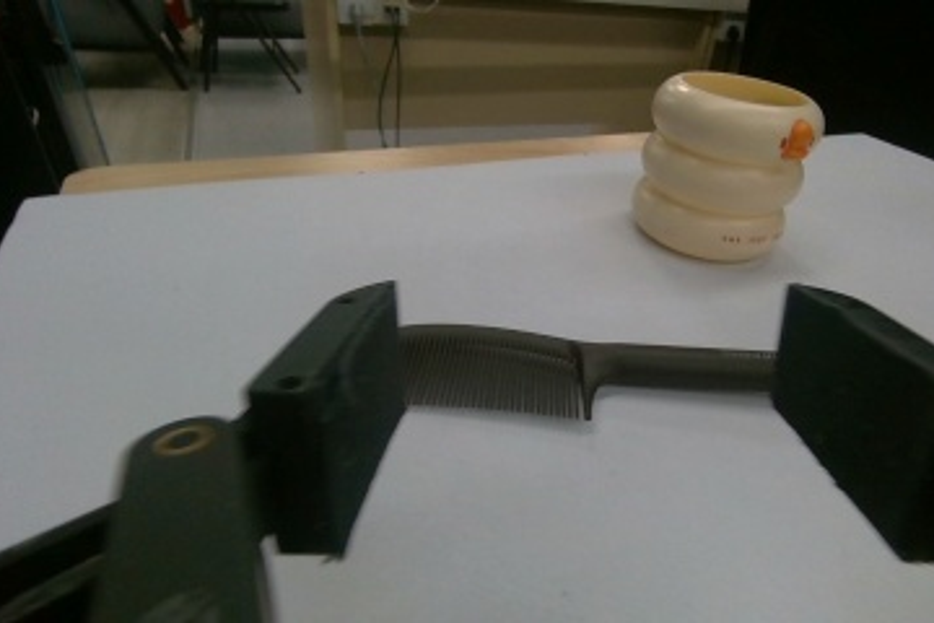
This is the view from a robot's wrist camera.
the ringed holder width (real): 9.8 cm
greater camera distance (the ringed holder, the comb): the ringed holder
